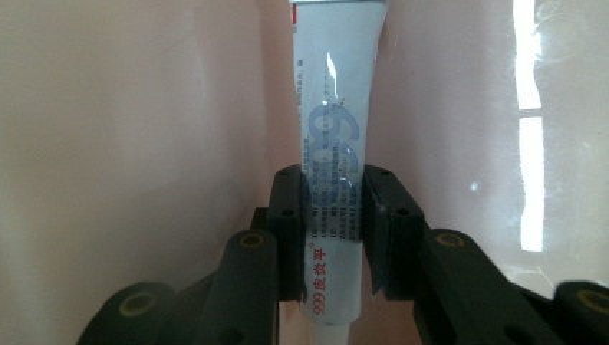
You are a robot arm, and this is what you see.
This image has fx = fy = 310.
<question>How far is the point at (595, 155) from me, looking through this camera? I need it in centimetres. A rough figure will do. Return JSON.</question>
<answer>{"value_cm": 11}</answer>
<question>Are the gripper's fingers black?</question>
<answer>Yes, they are black.</answer>
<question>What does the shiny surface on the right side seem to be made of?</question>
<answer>It seems to be made of smooth, glossy plastic.</answer>
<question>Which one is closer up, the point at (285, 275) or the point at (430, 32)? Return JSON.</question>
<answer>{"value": "point at (285, 275)"}</answer>
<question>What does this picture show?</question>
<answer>A black two-fingered gripper is around a white tube with printed Chinese text, with smooth, pinkish surfaces behind it.</answer>
